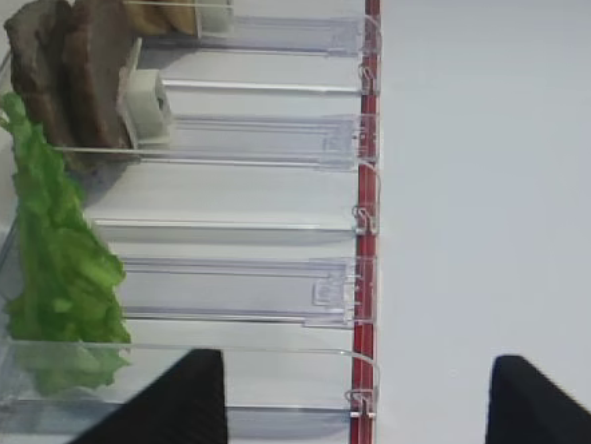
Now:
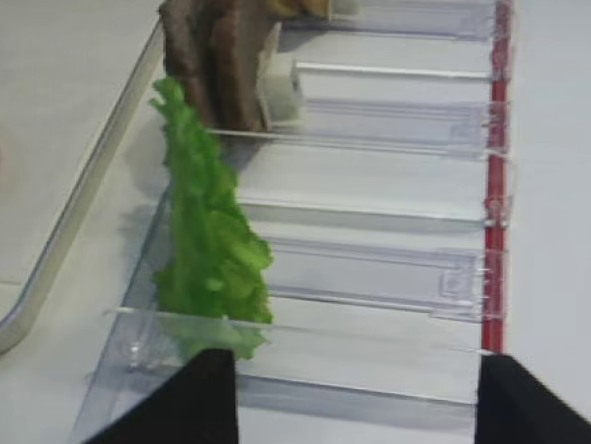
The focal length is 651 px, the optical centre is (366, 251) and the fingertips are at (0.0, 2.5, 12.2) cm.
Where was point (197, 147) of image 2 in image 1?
[40, 162]
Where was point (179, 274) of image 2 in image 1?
[29, 300]
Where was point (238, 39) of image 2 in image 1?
[92, 54]
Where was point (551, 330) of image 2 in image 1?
[420, 331]
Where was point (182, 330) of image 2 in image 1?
[37, 361]
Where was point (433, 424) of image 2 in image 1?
[304, 434]
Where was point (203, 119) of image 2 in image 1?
[58, 137]
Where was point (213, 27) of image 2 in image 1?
[64, 42]
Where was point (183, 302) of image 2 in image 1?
[34, 329]
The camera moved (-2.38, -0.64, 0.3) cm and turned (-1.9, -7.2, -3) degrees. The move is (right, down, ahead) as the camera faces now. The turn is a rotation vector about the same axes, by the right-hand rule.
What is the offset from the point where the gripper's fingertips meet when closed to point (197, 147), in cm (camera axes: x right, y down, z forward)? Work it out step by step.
In image 1: (40, 162)
Lens distortion: small
Corrected for the turn = (40, 162) rotated by (1.9, 7.2, 3) degrees = (141, 131)
Shift in x = 141 - 197 = -56 px
Pixels from centre = 141 - 366 = -225 px
Depth = (focal length * move right - pixels from centre * move ahead) / shift = (651 * (-2.38) - (-225) * 0.3) / (-56) = (-1549.38 - (-67.5)) / (-56) = -1481.88 / (-56) = 26.5 cm
Right of the camera = (x - centre x) * depth / focal length = (197 - 366) * 26.5 / 651 = -6.9 cm
Down from the camera = (y - centre y) * depth / focal length = (147 - 251) * 26.5 / 651 = -4.2 cm
Offset = (right, down, depth) - fingertips = (-6.9, -4.2, 26.5) - (0.0, 2.5, 12.2) = (-6.9, -6.7, 14.3) cm
Between the fingers? no
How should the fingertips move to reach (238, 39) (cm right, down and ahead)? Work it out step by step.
In image 1: (92, 54)
Lens distortion: small
Corrected for the turn = (92, 54) rotated by (1.9, 7.2, 3) degrees = (192, 27)
Shift in x = 192 - 238 = -46 px
Pixels from centre = 192 - 366 = -174 px
Depth = (focal length * move right - pixels from centre * move ahead) / shift = (651 * (-2.38) - (-174) * 0.3) / (-46) = (-1549.38 - (-52.2)) / (-46) = -1497.18 / (-46) = 32.5 cm
Right of the camera ≈ -6.3 cm
Down from the camera ≈ -10.5 cm
Offset = (right, down, depth) - fingertips = (-6.3, -10.5, 32.5) - (0.0, 2.5, 12.2) = (-6.3, -13.0, 20.3) cm
Between the fingers? no
